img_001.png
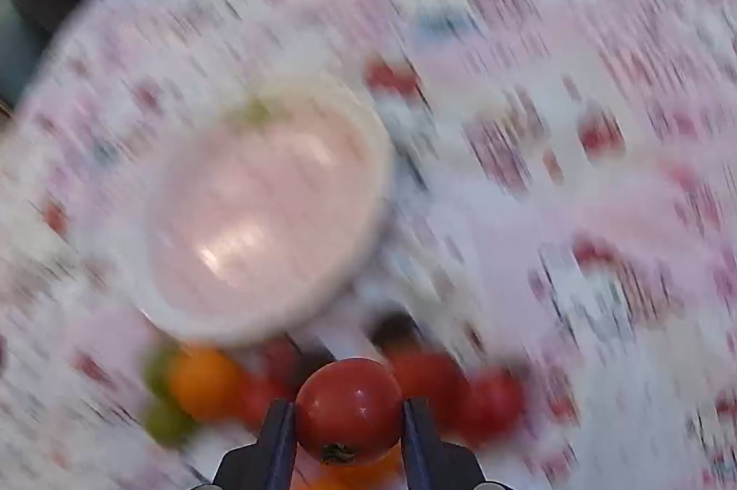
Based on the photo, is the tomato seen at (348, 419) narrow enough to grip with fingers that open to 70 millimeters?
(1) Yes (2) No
(1)

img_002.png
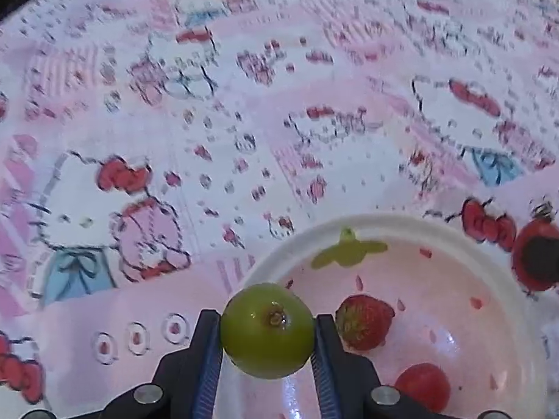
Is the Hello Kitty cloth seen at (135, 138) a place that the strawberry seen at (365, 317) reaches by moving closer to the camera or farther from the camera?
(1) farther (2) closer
(1)

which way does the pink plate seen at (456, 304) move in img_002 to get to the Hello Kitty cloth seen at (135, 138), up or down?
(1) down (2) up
(2)

